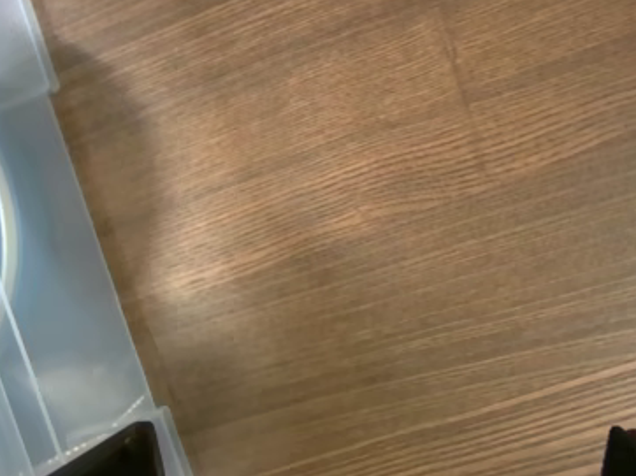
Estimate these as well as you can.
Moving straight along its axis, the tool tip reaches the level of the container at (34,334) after 14.8 centimeters.
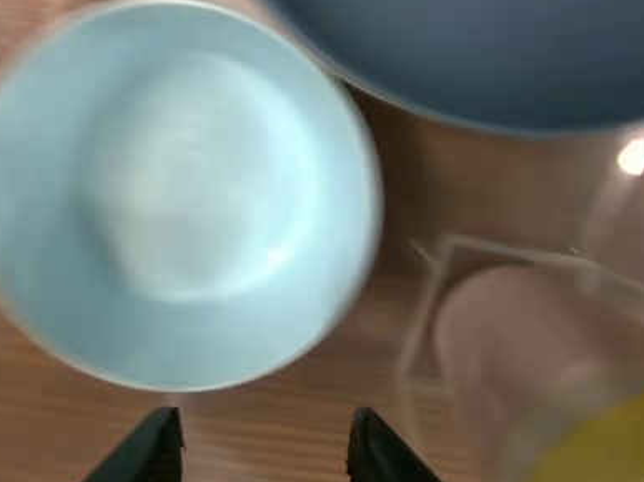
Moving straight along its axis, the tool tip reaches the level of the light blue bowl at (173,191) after 12.4 centimeters.
